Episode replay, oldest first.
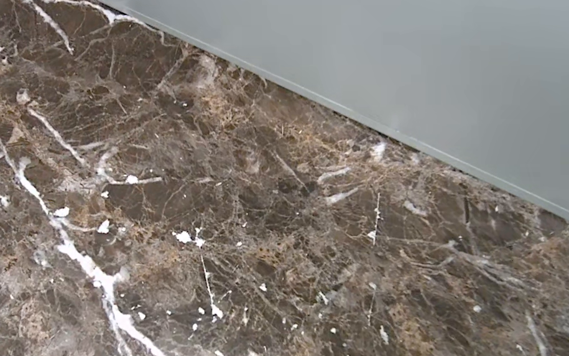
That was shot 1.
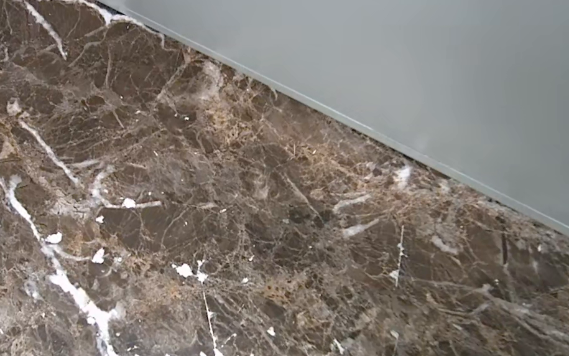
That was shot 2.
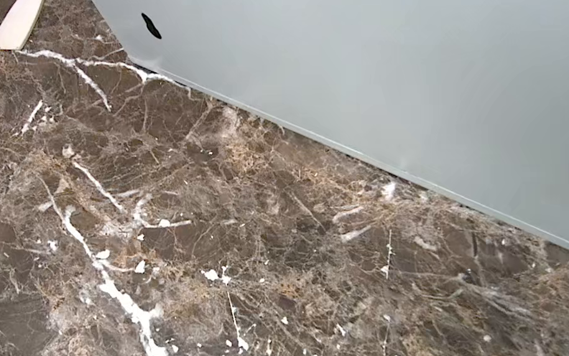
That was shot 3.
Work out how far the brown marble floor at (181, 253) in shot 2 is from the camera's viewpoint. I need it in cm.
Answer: 26.5 cm
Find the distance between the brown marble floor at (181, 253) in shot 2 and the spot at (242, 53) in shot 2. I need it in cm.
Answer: 12.9 cm
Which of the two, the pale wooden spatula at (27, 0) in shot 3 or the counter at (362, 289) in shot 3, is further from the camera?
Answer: the pale wooden spatula
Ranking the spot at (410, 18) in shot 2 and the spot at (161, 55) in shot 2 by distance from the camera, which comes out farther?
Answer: the spot at (161, 55) in shot 2
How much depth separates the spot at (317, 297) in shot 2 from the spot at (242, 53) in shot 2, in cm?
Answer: 4.5 cm
